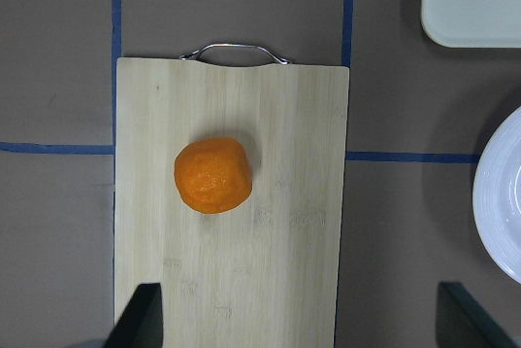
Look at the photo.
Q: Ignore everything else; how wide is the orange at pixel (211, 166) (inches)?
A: Approx. 2.8 in
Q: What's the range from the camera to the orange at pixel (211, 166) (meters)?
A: Approx. 0.416 m
